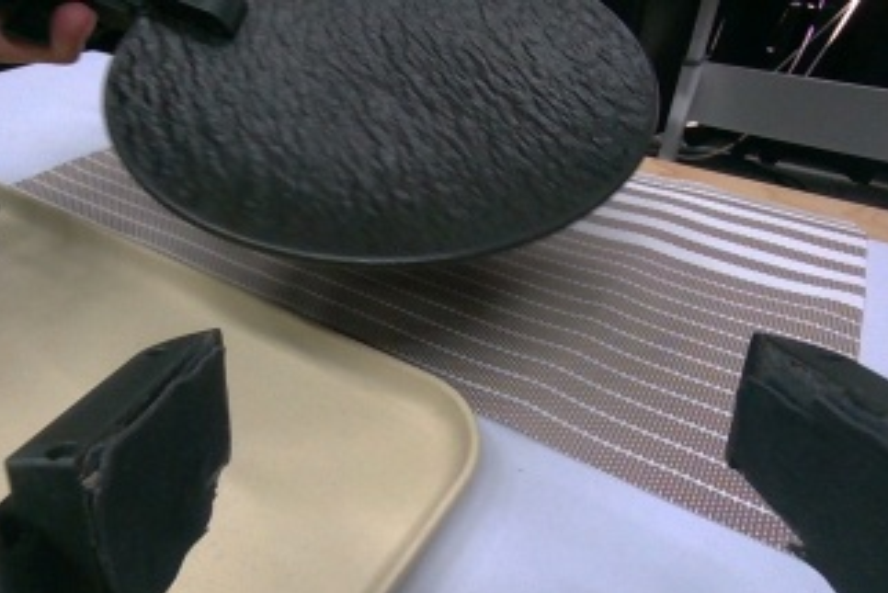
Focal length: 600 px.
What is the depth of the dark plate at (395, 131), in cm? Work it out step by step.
Actual size ≈ 19.8 cm
Edge pixels: (111, 132), (649, 132)
Size in the image = 649 − 111 = 538 px
Depth = focal length × actual size / size in the image = 600 × 19.8 / 538 = 22.1 cm
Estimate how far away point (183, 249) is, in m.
0.305
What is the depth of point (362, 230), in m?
0.205
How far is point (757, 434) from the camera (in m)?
0.084
